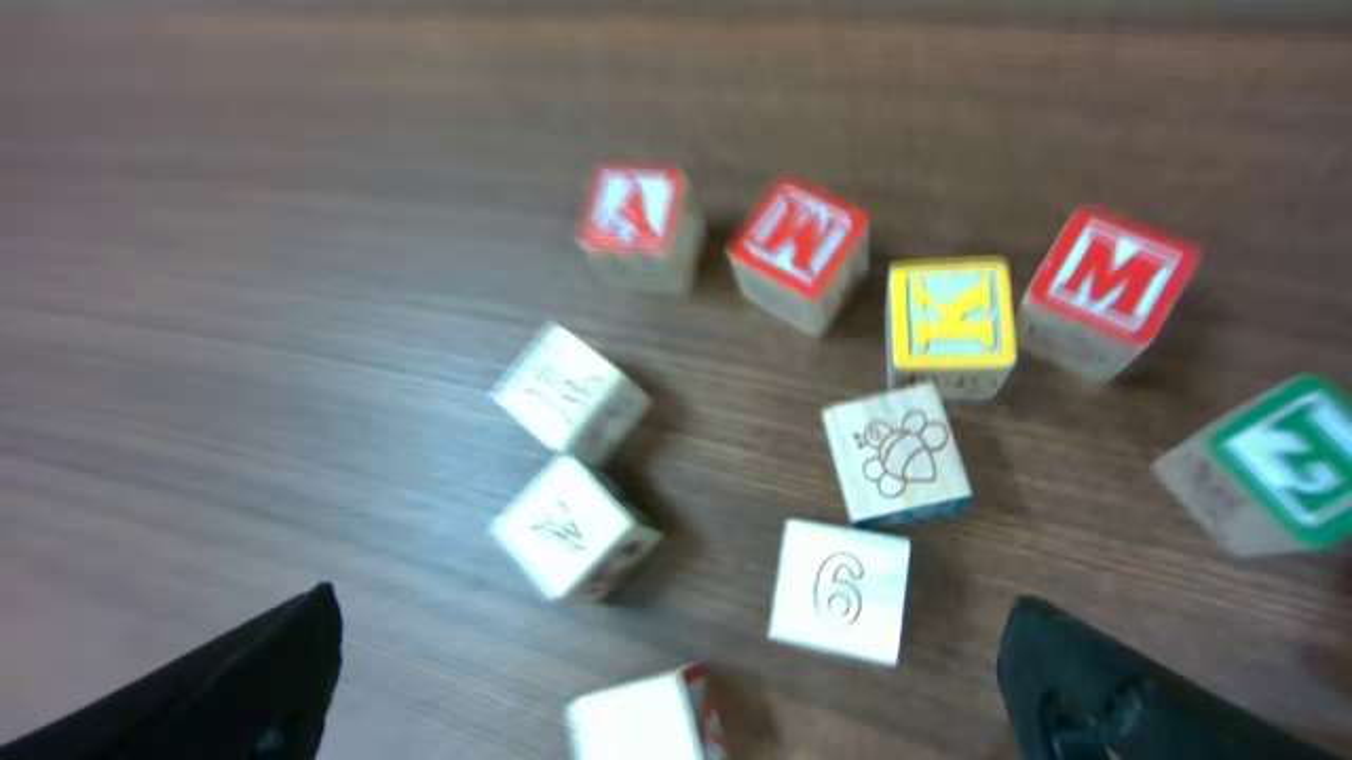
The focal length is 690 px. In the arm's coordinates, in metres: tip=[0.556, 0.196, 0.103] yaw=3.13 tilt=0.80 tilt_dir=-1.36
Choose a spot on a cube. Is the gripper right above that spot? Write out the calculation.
Cube: at (1255, 473)
Going straight down, the gripper lands at: (756, 625)
Gap right in the image ≈ 0.118 m
Gap up in the image ≈ 0.032 m
Image right, in the arm's axes = (cos(yaw), sin(yaw)) = (cos(3.13), sin(3.13)) = (-1.000, 0.012)
Image up, in the arm's axes = (-sin(yaw), cos(yaw)) = (-0.012, -1.000)
Move = gap right * image right + gap up * image up = 0.118 * (-1.000, 0.012) + 0.032 * (-0.012, -1.000) = (-0.118, -0.031) m
Target = tip + move = (0.556, 0.196) + (-0.118, -0.031) = (0.438, 0.165) m
Distance to move = sqrt((-0.118)^2 + (-0.031)^2) = 0.122 m
Lined up (within 0.02 m)? 0.122 >= 0.02, so no
